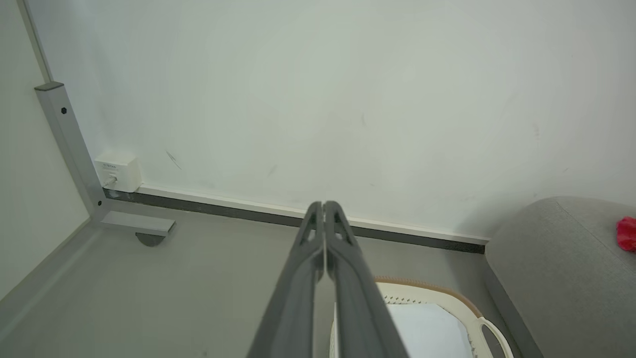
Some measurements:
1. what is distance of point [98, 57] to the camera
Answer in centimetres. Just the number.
49.9
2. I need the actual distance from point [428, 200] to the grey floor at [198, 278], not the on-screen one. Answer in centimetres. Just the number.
64.5
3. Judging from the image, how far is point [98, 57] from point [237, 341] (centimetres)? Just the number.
67.6
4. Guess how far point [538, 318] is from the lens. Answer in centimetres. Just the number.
47.6
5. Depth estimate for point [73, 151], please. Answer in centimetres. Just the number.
45.7
